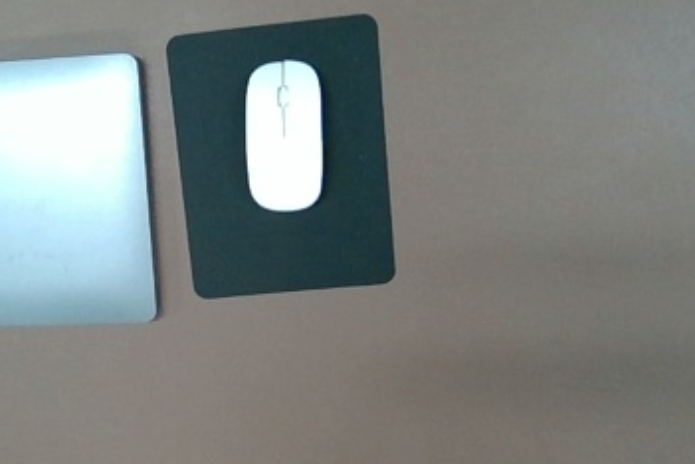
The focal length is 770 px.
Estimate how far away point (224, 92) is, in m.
0.600
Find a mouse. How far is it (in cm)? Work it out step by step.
Position in the image: (284, 88)
Endpoints: (284, 60), (284, 211)
Span in pixels = 211 - 60 = 151 px
Physical span ~ 11.5 cm
Depth = focal length * physical span / span in pixels = 770 * 11.5 / 151 = 58.6 cm
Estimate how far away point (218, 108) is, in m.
0.603
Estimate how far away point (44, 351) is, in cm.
64.8
